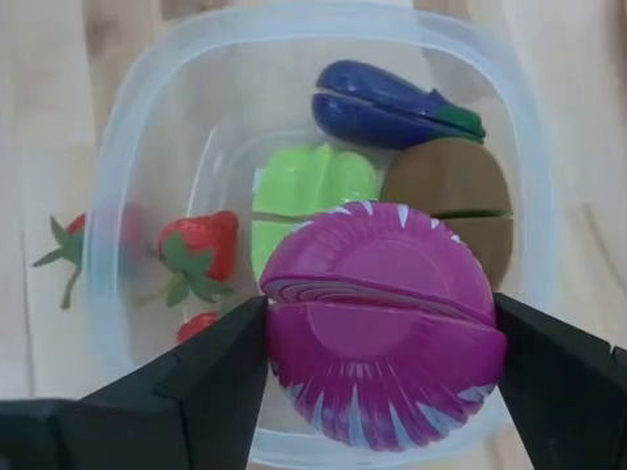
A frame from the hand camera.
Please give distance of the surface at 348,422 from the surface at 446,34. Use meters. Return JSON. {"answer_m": 0.151}
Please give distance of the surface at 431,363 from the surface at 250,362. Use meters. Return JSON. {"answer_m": 0.036}
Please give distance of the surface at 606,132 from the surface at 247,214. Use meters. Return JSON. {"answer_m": 0.176}
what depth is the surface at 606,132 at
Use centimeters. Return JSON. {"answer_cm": 19.4}
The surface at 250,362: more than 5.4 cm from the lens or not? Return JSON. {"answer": true}
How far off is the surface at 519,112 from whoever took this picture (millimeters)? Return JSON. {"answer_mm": 164}
